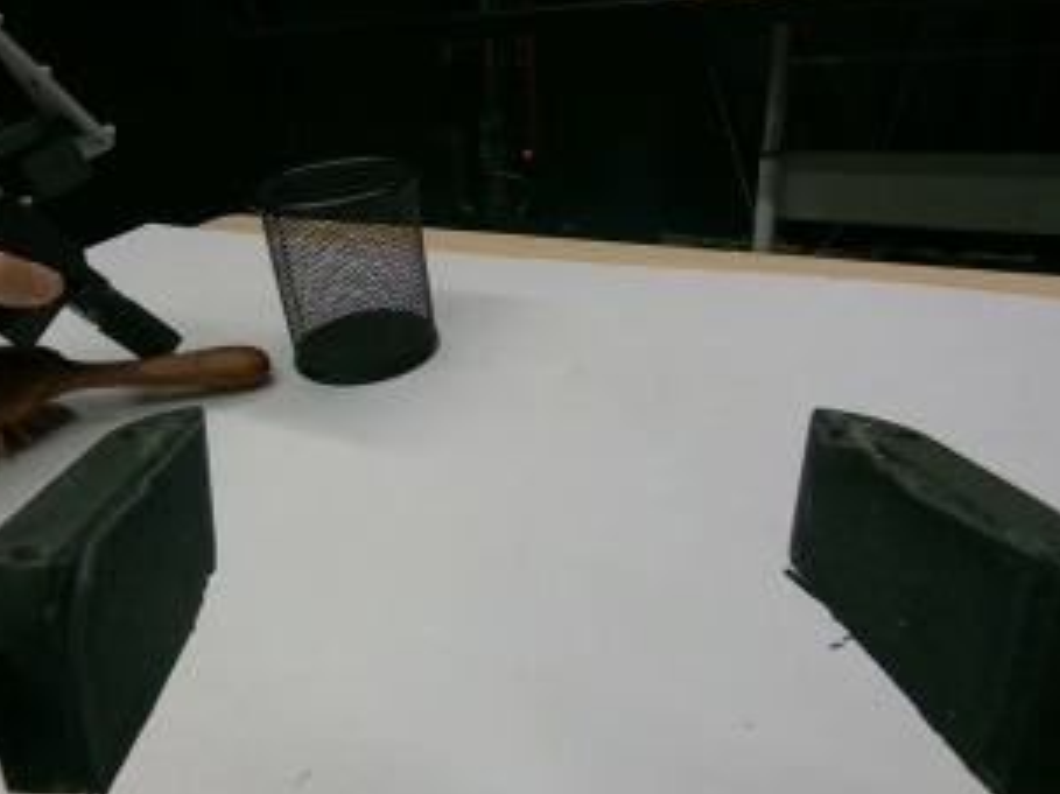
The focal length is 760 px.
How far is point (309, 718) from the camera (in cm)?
22.5
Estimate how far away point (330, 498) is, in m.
0.318
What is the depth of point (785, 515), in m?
0.274
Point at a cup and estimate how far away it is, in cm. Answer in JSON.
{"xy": [341, 208], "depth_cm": 35.2}
